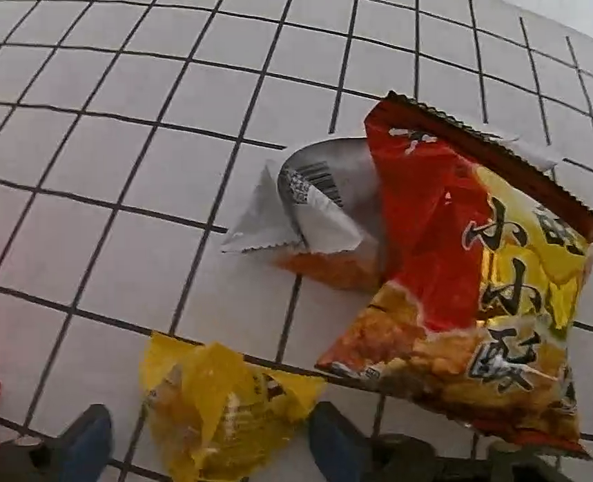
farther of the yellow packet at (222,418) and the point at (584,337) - The point at (584,337)
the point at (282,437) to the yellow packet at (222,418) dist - 2.7 cm
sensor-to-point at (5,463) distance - 7.7 cm
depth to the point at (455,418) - 14.1 cm
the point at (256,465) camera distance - 13.6 cm
